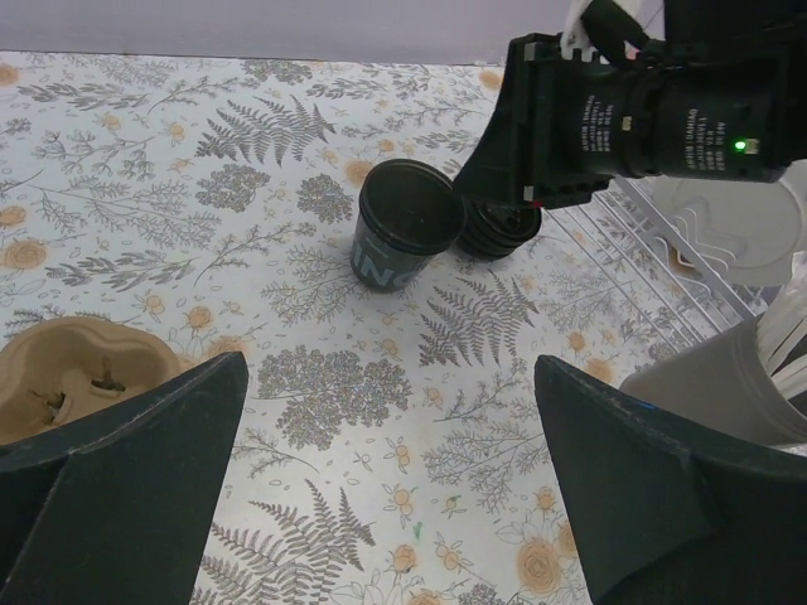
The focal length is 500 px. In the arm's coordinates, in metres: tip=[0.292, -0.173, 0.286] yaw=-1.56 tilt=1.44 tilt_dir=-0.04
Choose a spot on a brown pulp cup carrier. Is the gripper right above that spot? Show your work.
Brown pulp cup carrier: pixel (68, 368)
Going straight down, the gripper lands at: (274, 509)
Offset right in the picture ≈ -0.153 m
Offset up in the picture ≈ 0.075 m
Picture right, in the arm's axes = (cos(yaw), sin(yaw)) = (cos(-1.56), sin(-1.56)) = (0.011, -1.000)
Picture up, in the arm's axes = (-sin(yaw), cos(yaw)) = (1.000, 0.011)
Move = offset right * picture right + offset up * picture up = -0.153 * (0.011, -1.000) + 0.075 * (1.000, 0.011) = (0.073, 0.154) m
Target = tip + move = (0.292, -0.173) + (0.073, 0.154) = (0.365, -0.019) m
Distance to move = sqrt(0.073^2 + 0.154^2) = 0.170 m
Lined up (within 0.02 m)? 0.170 >= 0.02, so no
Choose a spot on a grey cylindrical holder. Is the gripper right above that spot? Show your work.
Grey cylindrical holder: pixel (715, 383)
Going straight down, the gripper lands at: (274, 509)
Offset right in the picture ≈ 0.329 m
Offset up in the picture ≈ 0.096 m
Picture right, in the arm's axes = (cos(yaw), sin(yaw)) = (cos(-1.56), sin(-1.56)) = (0.011, -1.000)
Picture up, in the arm's axes = (-sin(yaw), cos(yaw)) = (1.000, 0.011)
Move = offset right * picture right + offset up * picture up = 0.329 * (0.011, -1.000) + 0.096 * (1.000, 0.011) = (0.100, -0.328) m
Target = tip + move = (0.292, -0.173) + (0.100, -0.328) = (0.392, -0.501) m
Distance to move = sqrt(0.100^2 + (-0.328)^2) = 0.343 m
Lined up (within 0.02 m)? 0.343 >= 0.02, so no
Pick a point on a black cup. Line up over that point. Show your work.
Black cup: pixel (410, 211)
Going straight down, the gripper lands at: (274, 509)
Offset right in the picture ≈ 0.077 m
Offset up in the picture ≈ 0.241 m
Picture right, in the arm's axes = (cos(yaw), sin(yaw)) = (cos(-1.56), sin(-1.56)) = (0.011, -1.000)
Picture up, in the arm's axes = (-sin(yaw), cos(yaw)) = (1.000, 0.011)
Move = offset right * picture right + offset up * picture up = 0.077 * (0.011, -1.000) + 0.241 * (1.000, 0.011) = (0.242, -0.074) m
Target = tip + move = (0.292, -0.173) + (0.242, -0.074) = (0.534, -0.247) m
Distance to move = sqrt(0.242^2 + (-0.074)^2) = 0.253 m
Already lined up (within 0.02 m)? 0.253 >= 0.02, so no
